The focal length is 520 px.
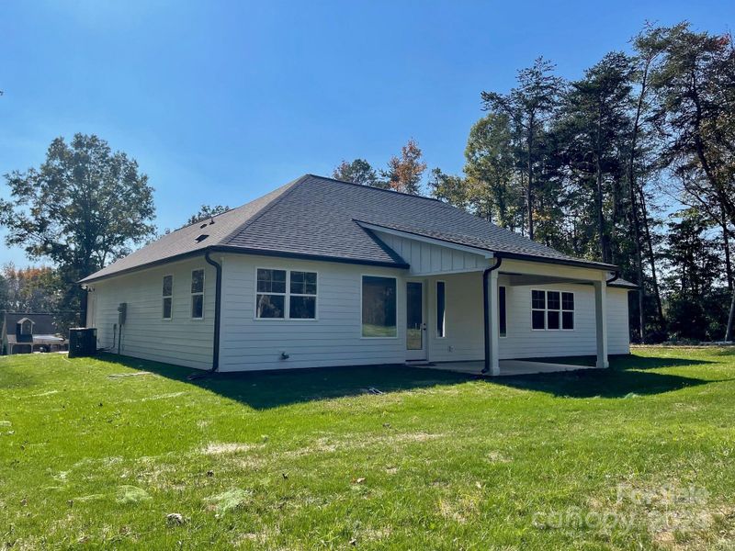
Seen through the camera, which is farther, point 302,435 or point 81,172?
point 81,172

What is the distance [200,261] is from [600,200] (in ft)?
79.2

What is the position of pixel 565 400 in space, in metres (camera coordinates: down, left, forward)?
(1.94, -3.06, 8.02)

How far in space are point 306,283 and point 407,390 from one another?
393 centimetres

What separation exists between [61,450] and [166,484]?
184 centimetres

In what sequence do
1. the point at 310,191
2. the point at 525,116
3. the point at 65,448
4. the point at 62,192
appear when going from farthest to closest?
the point at 62,192 > the point at 525,116 > the point at 310,191 > the point at 65,448

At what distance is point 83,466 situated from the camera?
4.39 meters

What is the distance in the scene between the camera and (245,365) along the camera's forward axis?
1091 cm

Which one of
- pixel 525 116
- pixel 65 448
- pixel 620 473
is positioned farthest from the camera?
pixel 525 116

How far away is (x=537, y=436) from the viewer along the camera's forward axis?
5.26 m

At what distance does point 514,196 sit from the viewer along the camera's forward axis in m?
36.2

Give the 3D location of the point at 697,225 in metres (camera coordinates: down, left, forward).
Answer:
(-2.69, -17.75, 27.86)

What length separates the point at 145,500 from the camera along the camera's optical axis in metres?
3.48

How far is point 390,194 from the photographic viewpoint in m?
18.7

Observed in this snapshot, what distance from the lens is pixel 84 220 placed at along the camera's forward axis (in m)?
39.0

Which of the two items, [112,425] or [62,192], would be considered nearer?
[112,425]

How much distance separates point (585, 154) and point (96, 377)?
95.0 ft

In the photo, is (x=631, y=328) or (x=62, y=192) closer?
(x=631, y=328)

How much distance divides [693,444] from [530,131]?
29185 millimetres

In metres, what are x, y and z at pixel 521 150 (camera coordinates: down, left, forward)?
(-7.90, -9.69, 32.66)

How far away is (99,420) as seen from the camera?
21.5ft

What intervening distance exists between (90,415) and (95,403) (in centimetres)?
109

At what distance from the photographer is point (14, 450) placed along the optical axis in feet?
16.4
